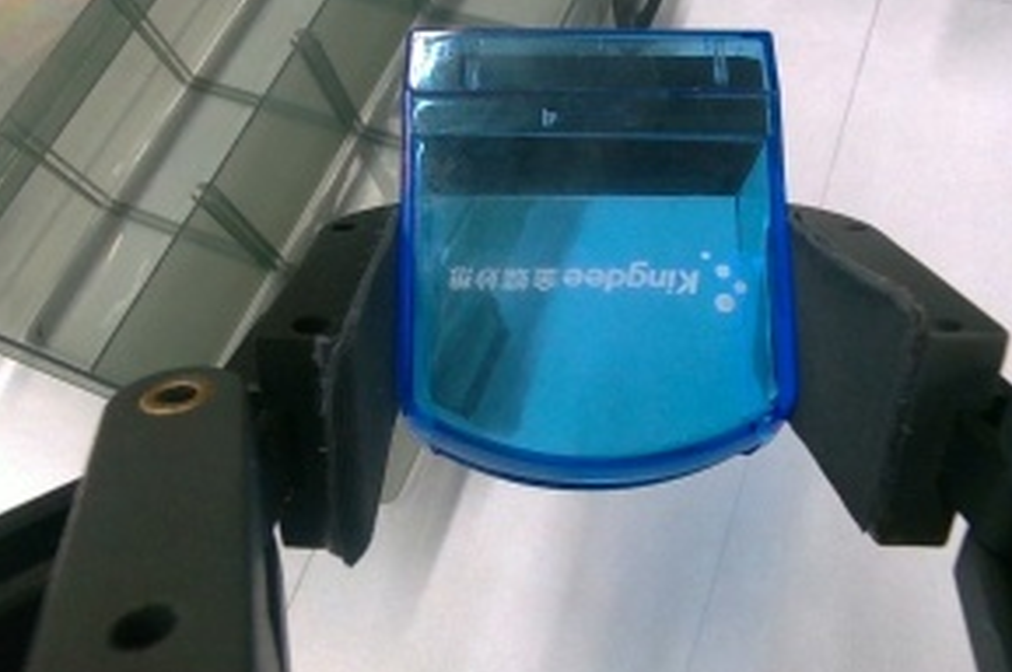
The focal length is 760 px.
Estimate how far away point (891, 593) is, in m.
0.17
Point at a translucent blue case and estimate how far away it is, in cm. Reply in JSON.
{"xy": [597, 358], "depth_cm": 9.8}
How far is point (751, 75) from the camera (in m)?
0.10
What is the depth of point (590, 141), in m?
0.10
